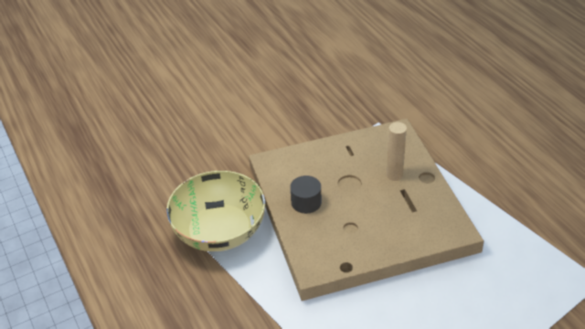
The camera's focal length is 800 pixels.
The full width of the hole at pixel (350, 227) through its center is 0.6 inches.
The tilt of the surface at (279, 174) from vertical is 90°.
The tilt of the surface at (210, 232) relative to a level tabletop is 0°.
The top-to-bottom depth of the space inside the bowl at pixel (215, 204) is 1.3 inches.
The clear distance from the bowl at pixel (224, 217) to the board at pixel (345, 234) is 0.3 inches.
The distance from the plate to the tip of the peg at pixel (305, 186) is 1.0 inches.
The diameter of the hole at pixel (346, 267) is 0.5 inches.
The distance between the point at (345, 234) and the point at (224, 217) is 5.4 inches.
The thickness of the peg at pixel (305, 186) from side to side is 1.3 inches.
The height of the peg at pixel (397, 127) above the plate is 2.7 inches.
